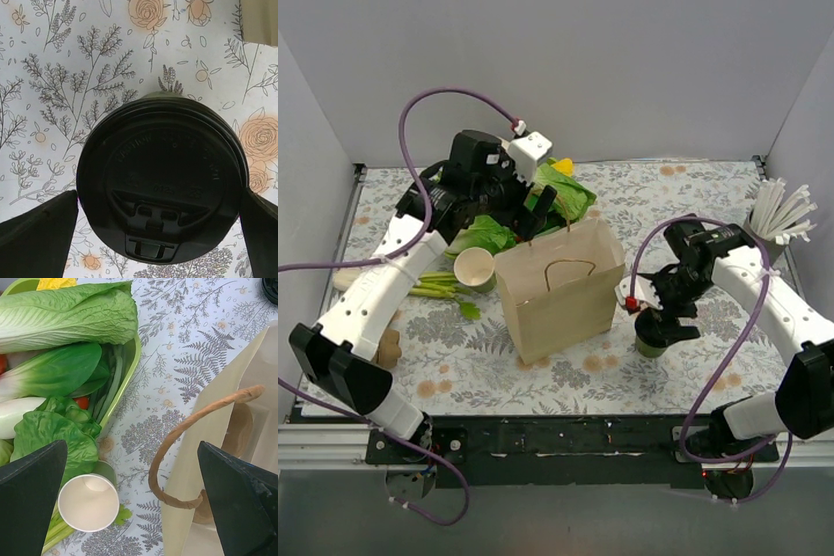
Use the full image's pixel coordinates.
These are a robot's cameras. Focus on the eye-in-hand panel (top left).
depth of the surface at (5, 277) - 3.2 inches
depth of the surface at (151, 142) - 5.3 inches
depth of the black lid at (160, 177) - 5.5 inches
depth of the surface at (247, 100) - 9.4 inches
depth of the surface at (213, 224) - 5.7 inches
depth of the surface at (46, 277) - 4.3 inches
